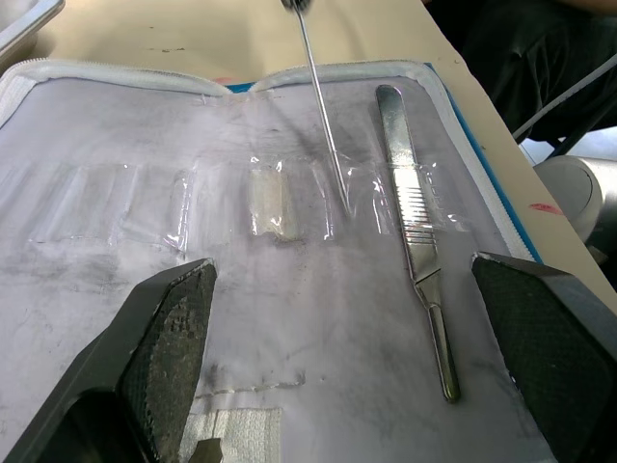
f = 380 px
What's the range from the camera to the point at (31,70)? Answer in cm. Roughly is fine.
18 cm
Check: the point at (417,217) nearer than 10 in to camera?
Yes
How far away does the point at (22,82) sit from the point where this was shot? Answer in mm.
175 mm
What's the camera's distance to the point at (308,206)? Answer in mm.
122 mm
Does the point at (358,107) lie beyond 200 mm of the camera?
No
